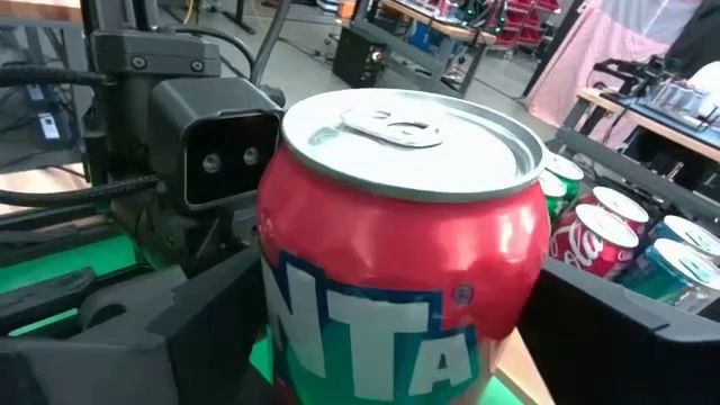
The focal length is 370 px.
Does the Coca-Cola can located at (x=593, y=241) lie on the left-hand or right-hand side of the gripper? Tell me briefly. Right, as far as I can tell.
Work out how far the Coca-Cola can located at (x=593, y=241) is from the camera's viewpoint. Tell me briefly. The camera is 30.3 cm from the Coca-Cola can located at (x=593, y=241).
Looking down the gripper's axis, how far ahead of the tips is the green Sprite can located at (x=560, y=167)? Tell me briefly. 28.2 cm along the approach axis.
Which way, up or down in its own camera frame, should the end effector shift to point directly at the red can located at (x=403, y=228)? Tell me briefly. In the picture, up.
Say the depth of the red can located at (x=403, y=228). Tell me briefly. That's 6.3 cm.
